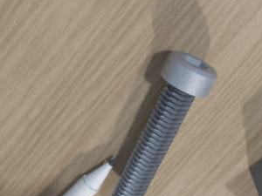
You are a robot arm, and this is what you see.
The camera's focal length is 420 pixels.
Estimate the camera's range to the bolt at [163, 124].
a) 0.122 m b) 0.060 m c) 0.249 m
c)

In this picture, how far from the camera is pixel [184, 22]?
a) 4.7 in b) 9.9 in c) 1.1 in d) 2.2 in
b)

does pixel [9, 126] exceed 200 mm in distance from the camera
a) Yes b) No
a)

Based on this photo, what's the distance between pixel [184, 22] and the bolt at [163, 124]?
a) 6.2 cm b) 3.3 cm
a)

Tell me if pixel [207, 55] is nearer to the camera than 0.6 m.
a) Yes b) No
a)

